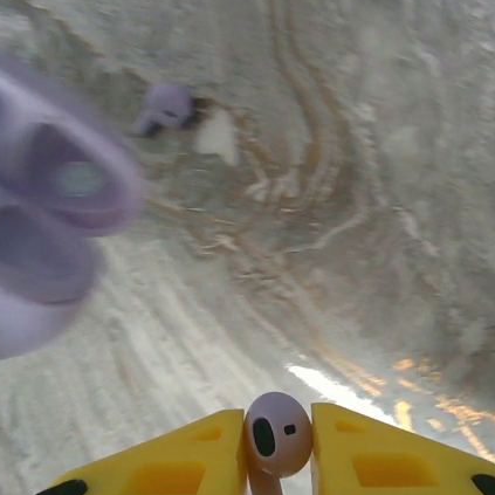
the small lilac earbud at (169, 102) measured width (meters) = 0.019
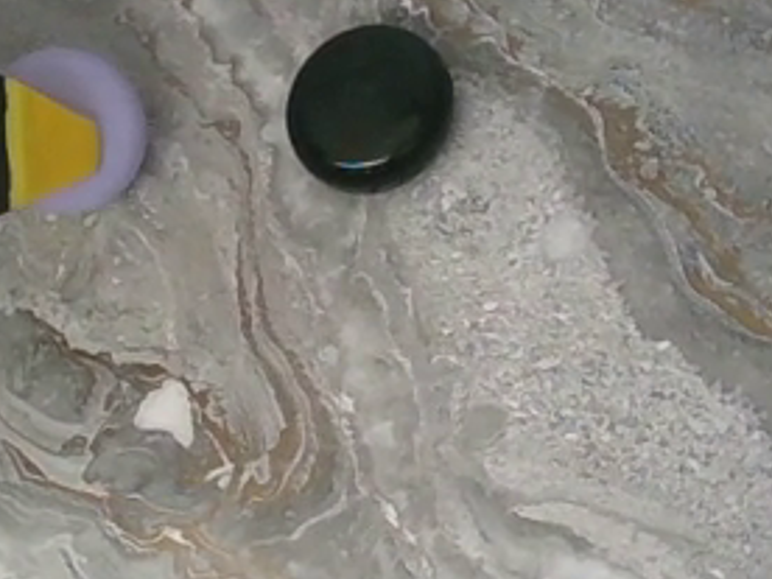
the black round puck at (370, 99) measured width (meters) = 0.047
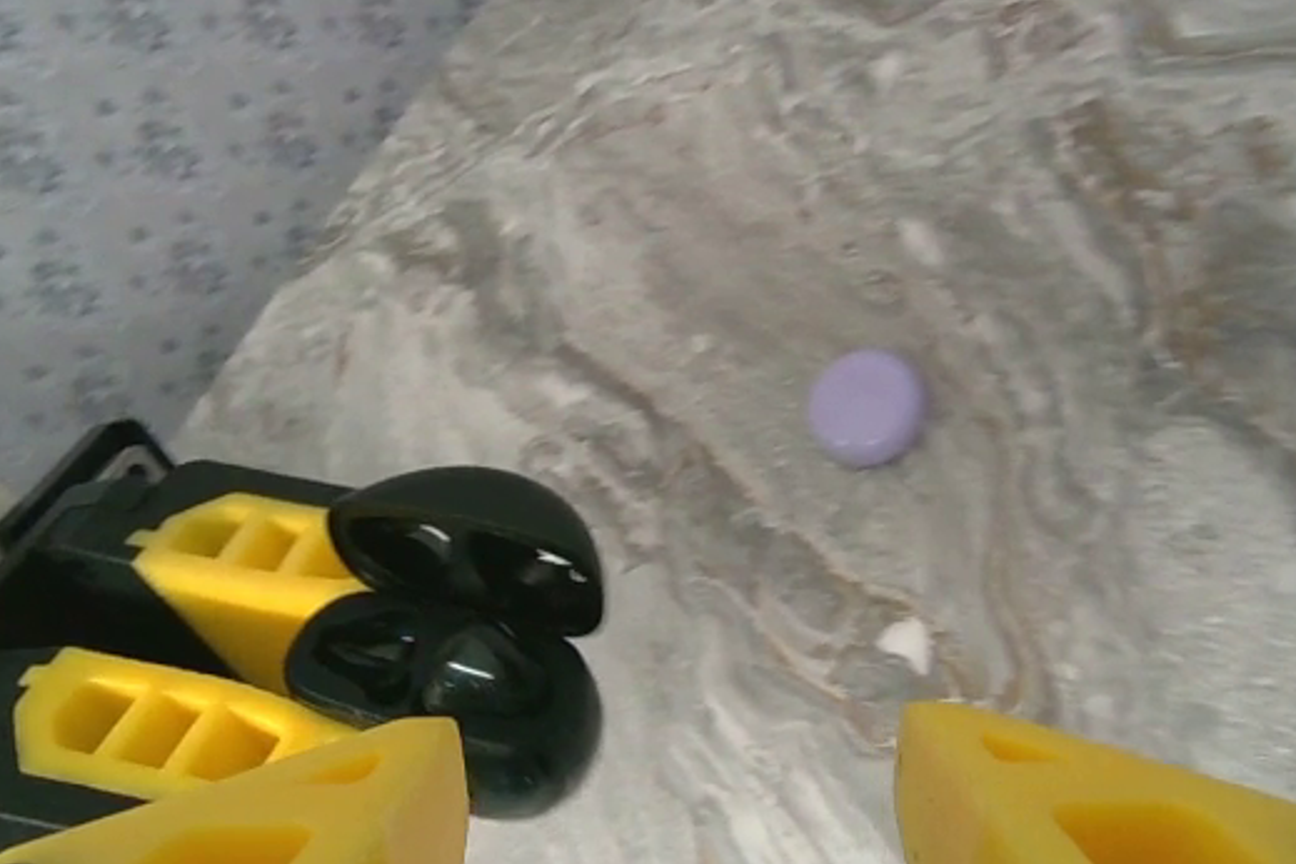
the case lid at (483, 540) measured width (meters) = 0.020
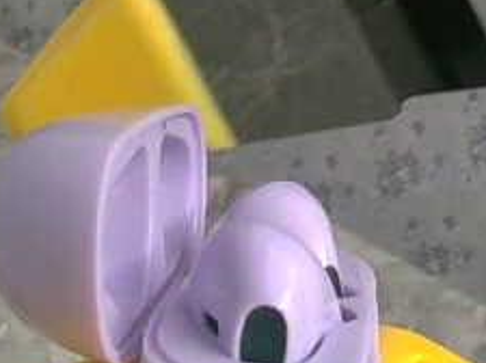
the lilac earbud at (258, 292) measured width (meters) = 0.013
